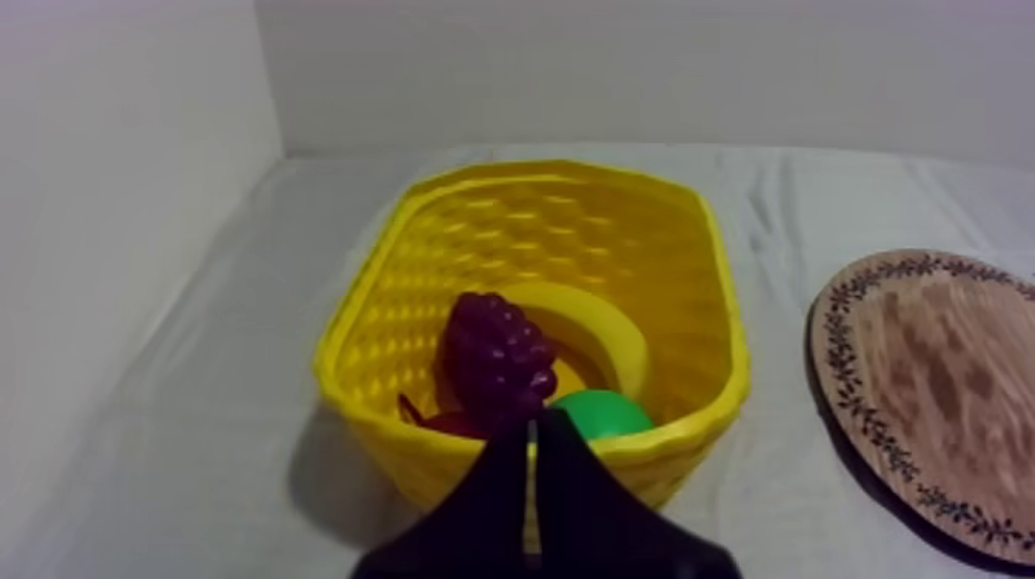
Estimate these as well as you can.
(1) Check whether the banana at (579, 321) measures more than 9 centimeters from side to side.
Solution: No
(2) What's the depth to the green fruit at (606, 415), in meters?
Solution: 0.290 meters
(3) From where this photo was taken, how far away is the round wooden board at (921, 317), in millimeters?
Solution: 398 millimeters
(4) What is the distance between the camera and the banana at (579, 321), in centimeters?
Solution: 38.0 centimeters
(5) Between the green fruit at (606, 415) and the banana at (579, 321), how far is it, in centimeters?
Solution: 10.0 centimeters
